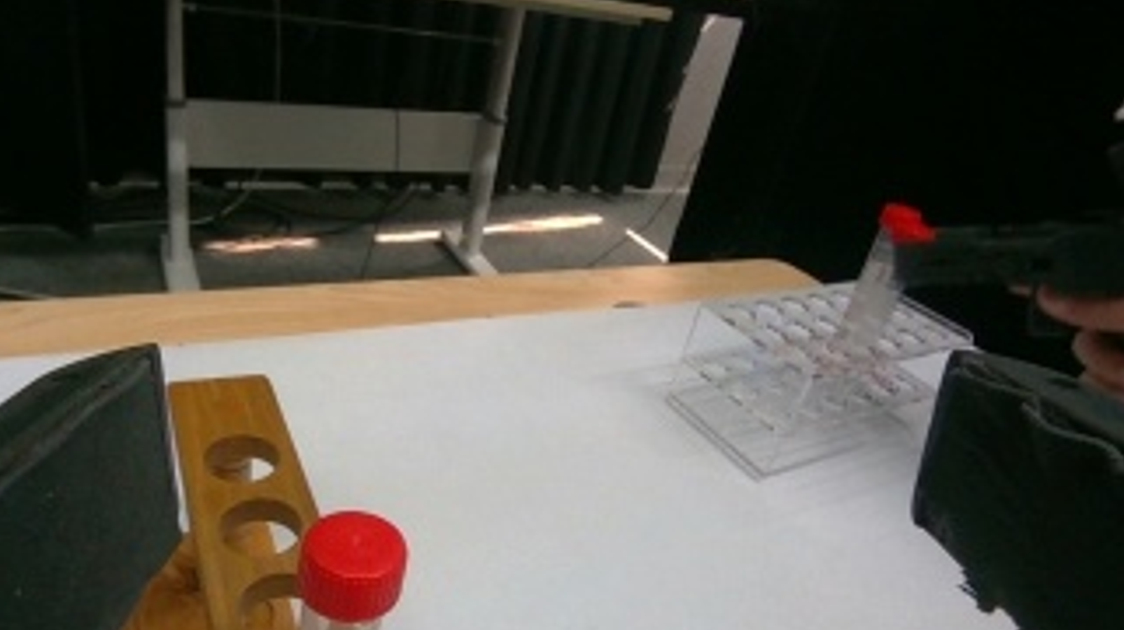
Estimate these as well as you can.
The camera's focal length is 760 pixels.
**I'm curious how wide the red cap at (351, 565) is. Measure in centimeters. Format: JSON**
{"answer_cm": 2.0}

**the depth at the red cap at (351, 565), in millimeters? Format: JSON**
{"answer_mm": 143}

